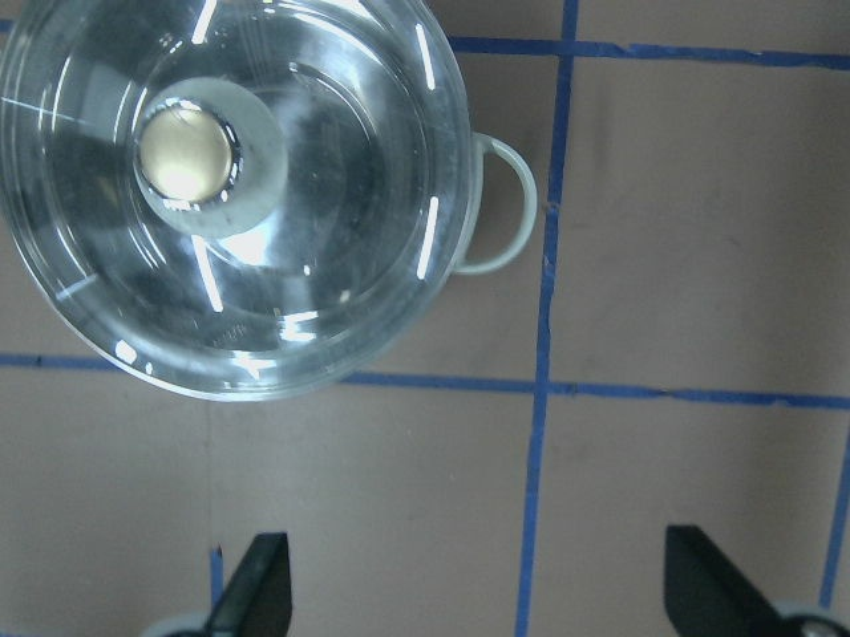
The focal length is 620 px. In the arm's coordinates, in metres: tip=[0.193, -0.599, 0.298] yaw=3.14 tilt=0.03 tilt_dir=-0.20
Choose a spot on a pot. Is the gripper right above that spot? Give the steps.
Pot: pixel (243, 179)
Where the gripper would land: (455, 353)
Gap right in the picture ~ -0.089 m
Gap up in the picture ~ 0.107 m
Picture right, in the arm's axes = (cos(yaw), sin(yaw)) = (cos(3.14), sin(3.14)) = (-1.000, 0.002)
Picture up, in the arm's axes = (-sin(yaw), cos(yaw)) = (-0.002, -1.000)
Move = gap right * picture right + gap up * picture up = -0.089 * (-1.000, 0.002) + 0.107 * (-0.002, -1.000) = (0.089, -0.107) m
Target = tip + move = (0.193, -0.599) + (0.089, -0.107) = (0.282, -0.706) m
Distance to move = sqrt(0.089**2 + (-0.107)**2) = 0.139 m
Lined up (within 0.02 m)? 0.139 >= 0.02, so no
